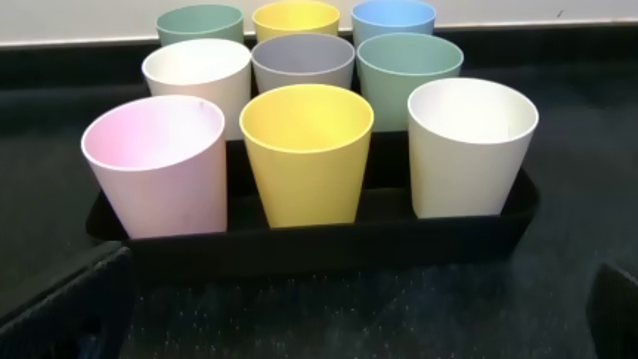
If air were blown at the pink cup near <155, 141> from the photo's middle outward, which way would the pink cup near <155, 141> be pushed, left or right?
Left.
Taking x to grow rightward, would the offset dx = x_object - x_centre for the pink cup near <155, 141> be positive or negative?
Negative.
